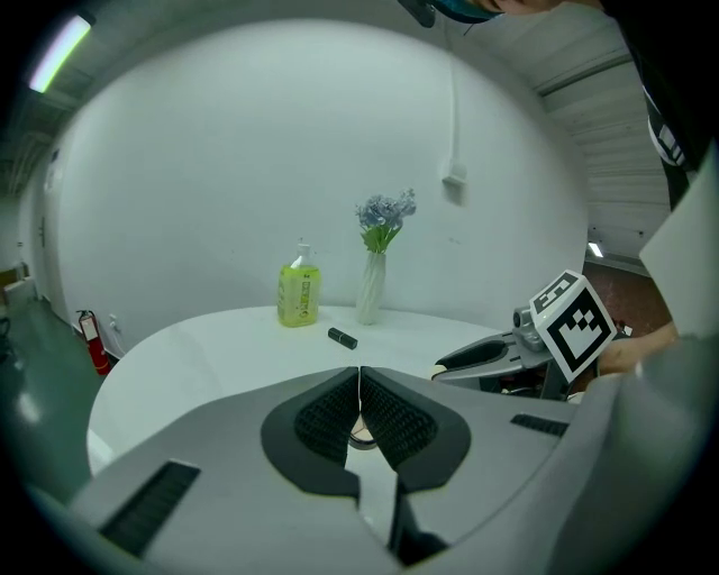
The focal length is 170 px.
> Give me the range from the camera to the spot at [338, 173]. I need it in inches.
20.5 in.
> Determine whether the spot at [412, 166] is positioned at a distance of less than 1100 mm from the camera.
Yes.
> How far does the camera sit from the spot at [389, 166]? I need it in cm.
53.8 cm.
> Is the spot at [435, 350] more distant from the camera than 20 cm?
Yes.
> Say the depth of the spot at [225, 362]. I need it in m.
0.241 m.
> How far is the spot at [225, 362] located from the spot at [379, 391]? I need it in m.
0.308 m.
